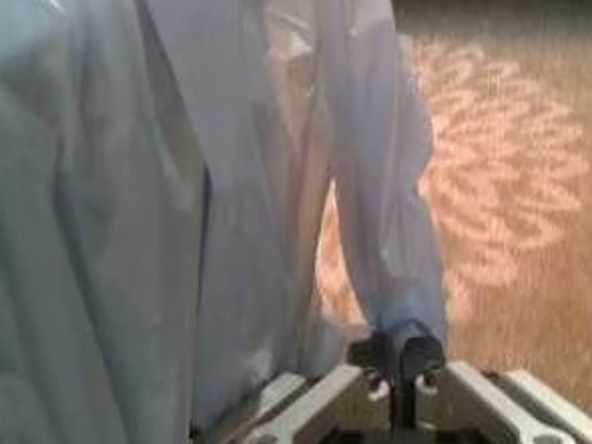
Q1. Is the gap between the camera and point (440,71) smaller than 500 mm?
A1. No.

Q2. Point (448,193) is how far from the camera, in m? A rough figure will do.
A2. 0.53

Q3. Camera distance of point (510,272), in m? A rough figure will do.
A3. 0.46

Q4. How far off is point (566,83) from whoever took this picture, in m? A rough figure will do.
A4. 0.63

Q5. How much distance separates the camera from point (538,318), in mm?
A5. 422

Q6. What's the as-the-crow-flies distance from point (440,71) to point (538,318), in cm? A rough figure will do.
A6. 32

